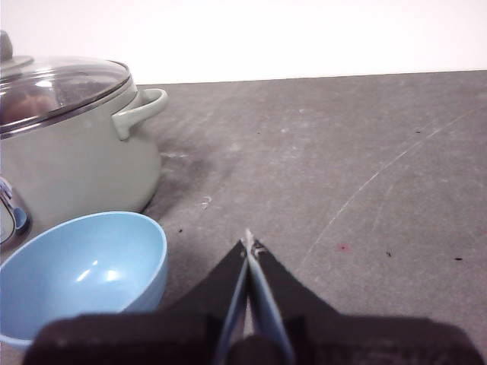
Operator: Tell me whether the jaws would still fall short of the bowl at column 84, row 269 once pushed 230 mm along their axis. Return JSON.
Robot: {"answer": false}
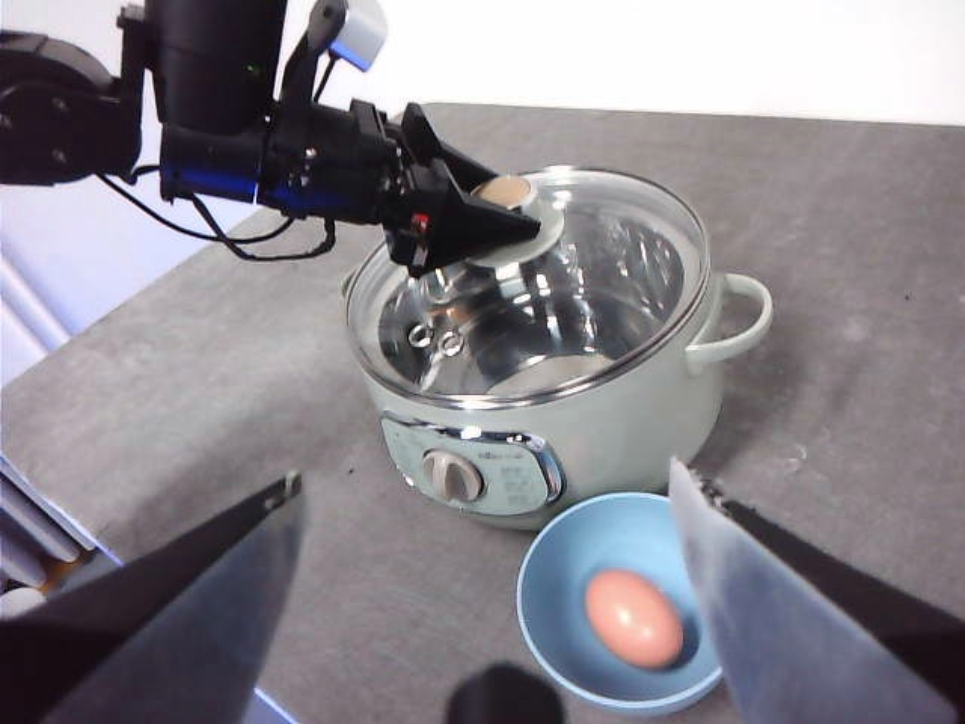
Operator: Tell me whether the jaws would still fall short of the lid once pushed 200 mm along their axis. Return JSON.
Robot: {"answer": true}
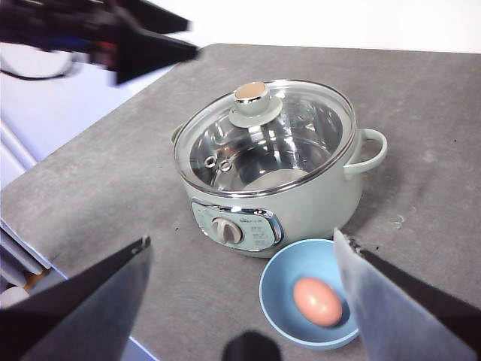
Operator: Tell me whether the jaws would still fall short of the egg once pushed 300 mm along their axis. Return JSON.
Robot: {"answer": false}
